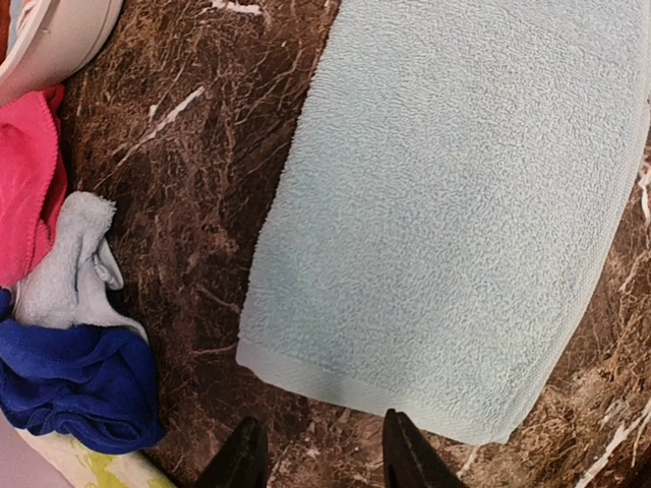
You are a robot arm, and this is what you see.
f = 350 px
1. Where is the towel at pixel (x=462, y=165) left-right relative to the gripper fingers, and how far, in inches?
right: 2.3
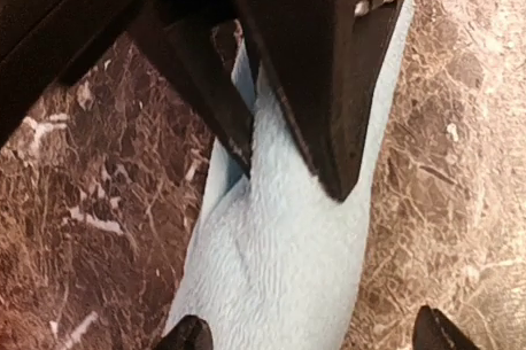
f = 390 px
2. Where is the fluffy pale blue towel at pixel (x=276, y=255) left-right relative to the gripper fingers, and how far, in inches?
left: 0.4
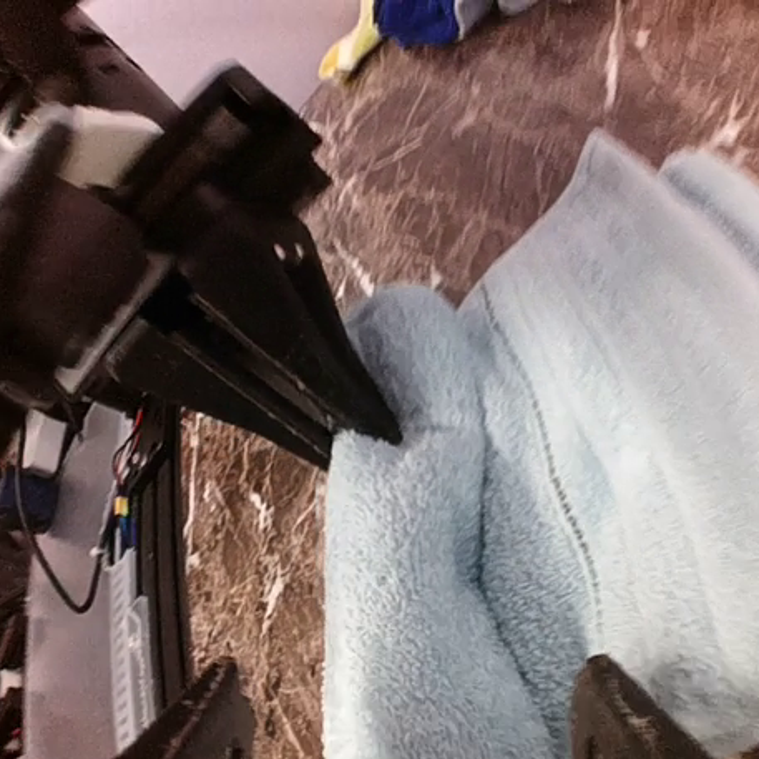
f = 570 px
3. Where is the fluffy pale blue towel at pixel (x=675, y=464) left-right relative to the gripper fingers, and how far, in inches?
right: 2.4
